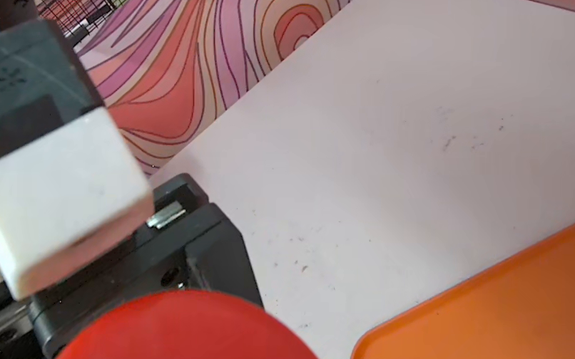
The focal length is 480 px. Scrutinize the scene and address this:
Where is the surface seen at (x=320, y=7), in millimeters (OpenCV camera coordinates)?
(52, -288, 852)

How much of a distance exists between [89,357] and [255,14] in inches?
30.34

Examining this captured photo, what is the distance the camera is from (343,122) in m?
0.657

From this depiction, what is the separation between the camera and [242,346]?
0.291ft

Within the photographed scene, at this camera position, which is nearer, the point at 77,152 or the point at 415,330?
the point at 77,152

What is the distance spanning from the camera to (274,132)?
70.0 centimetres

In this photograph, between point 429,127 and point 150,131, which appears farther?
point 150,131

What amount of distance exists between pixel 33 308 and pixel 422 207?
445mm

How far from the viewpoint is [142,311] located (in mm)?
86

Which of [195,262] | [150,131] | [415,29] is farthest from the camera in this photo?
[150,131]

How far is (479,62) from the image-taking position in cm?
62.3

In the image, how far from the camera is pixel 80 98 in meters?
0.096

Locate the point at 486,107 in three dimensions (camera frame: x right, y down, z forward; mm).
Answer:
(213, -78, 580)

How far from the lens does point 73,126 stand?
94 millimetres

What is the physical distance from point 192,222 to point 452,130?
1.527 feet

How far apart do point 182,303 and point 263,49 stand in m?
0.783

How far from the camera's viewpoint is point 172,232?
6.65 inches

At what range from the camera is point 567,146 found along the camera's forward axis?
0.519 meters

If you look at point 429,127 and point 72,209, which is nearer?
point 72,209

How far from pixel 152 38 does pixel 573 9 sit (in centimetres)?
55.2

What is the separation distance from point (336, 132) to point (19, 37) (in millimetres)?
567

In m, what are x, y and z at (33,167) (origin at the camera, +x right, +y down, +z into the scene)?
(-0.052, -0.002, 0.090)

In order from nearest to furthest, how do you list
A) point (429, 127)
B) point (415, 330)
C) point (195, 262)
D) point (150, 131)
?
point (195, 262) → point (415, 330) → point (429, 127) → point (150, 131)
